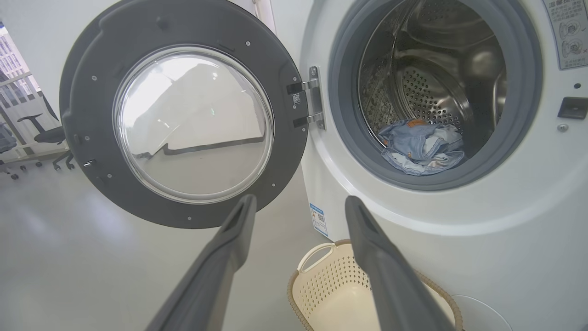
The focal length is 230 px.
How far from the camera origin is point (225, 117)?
45.7cm

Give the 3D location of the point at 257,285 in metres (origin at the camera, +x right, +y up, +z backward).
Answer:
(-0.102, -0.311, -0.681)

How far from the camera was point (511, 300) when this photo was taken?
0.34 meters

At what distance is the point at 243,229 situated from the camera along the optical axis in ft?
0.29

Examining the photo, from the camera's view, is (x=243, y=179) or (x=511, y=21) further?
(x=243, y=179)

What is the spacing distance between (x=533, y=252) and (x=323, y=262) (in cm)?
38.4

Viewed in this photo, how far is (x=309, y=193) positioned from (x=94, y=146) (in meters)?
0.54

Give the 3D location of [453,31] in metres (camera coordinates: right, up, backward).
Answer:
(0.417, 0.388, -0.552)

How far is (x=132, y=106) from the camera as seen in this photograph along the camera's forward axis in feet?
1.32

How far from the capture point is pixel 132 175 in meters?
0.45

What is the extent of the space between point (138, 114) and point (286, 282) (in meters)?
0.56

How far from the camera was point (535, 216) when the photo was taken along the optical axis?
0.27m

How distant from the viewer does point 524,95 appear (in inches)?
9.67

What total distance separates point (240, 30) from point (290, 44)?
125 mm

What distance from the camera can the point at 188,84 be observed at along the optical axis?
0.41 meters

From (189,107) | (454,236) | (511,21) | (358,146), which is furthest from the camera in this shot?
(358,146)

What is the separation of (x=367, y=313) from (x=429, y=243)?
252 mm

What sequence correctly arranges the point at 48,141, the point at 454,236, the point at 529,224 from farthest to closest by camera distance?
the point at 48,141, the point at 454,236, the point at 529,224

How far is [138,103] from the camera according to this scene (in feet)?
1.32

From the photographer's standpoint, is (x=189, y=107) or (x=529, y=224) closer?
(x=529, y=224)

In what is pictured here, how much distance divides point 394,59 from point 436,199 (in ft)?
1.77

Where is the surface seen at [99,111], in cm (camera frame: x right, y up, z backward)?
(-34.2, 12.7, -39.4)
